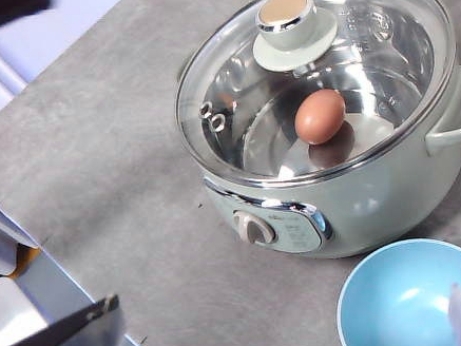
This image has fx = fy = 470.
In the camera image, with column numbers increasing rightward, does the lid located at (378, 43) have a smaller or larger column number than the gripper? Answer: Larger
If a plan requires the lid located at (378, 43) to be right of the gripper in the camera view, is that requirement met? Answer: Yes
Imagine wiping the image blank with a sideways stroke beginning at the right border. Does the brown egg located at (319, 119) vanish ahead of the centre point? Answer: Yes
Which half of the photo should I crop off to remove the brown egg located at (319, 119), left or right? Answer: Right
